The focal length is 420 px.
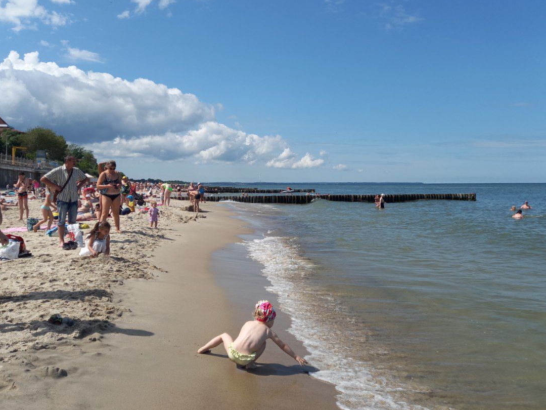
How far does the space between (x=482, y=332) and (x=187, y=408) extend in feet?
14.1

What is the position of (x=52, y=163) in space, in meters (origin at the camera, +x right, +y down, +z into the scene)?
(-32.65, -6.17, 61.80)

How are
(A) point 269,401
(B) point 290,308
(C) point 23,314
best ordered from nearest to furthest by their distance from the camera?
(A) point 269,401 < (C) point 23,314 < (B) point 290,308

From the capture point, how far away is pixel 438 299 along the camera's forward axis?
290 inches

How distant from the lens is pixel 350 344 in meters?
5.26

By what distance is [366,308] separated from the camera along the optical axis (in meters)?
6.83

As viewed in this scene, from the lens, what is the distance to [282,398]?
370cm

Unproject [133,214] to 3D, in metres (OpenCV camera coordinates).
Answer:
(-5.93, 0.40, 17.80)

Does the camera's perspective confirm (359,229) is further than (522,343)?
Yes

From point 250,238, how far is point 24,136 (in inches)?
2672

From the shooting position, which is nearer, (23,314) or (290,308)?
(23,314)

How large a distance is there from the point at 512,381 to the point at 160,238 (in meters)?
9.28

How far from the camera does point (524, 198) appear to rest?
2759 inches

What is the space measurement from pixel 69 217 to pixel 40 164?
5544 cm

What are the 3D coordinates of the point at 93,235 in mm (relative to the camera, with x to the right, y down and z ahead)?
(-3191, 545, 7470)

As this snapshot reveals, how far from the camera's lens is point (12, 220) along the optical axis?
576 inches

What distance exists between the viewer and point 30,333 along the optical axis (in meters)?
4.04

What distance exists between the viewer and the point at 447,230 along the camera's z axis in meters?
20.1

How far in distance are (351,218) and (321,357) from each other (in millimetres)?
23249

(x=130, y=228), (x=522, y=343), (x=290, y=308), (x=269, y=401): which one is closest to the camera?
(x=269, y=401)

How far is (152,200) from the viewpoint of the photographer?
106ft

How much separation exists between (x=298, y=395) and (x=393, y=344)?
196 cm

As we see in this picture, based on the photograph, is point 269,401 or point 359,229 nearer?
point 269,401
